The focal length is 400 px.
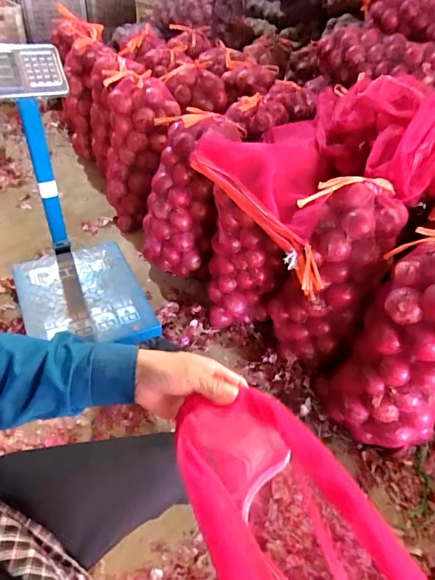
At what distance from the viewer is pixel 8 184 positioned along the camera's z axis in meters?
2.307

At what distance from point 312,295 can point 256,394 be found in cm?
73.9

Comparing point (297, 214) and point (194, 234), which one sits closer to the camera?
point (297, 214)

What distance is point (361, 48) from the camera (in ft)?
6.294

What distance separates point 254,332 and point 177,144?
0.757m

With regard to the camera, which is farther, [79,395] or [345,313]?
[345,313]

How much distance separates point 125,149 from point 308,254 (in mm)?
1272

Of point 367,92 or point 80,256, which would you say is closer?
point 367,92

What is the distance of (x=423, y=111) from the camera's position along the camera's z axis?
1.135 m

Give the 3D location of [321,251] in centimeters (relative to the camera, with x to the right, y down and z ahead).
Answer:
(27.6, -10.1, 105.6)

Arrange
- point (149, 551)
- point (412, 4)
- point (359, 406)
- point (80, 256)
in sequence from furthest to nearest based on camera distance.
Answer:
point (412, 4) → point (80, 256) → point (359, 406) → point (149, 551)

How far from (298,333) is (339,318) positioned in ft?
0.523

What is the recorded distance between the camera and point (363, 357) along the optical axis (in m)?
1.086

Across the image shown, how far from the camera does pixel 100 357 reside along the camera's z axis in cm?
42.1

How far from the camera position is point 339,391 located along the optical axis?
1185 millimetres

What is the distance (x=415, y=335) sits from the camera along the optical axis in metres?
0.933

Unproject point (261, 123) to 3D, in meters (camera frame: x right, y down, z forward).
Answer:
(0.177, -0.674, 1.616)

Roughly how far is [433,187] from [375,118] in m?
0.300

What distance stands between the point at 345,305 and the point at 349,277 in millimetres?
85

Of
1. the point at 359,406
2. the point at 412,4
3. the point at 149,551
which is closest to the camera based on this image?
the point at 149,551

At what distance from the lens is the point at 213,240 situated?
1.387 m

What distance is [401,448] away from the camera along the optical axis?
1.140 m

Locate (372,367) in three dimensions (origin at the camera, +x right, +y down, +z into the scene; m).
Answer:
(0.409, 0.206, 1.055)
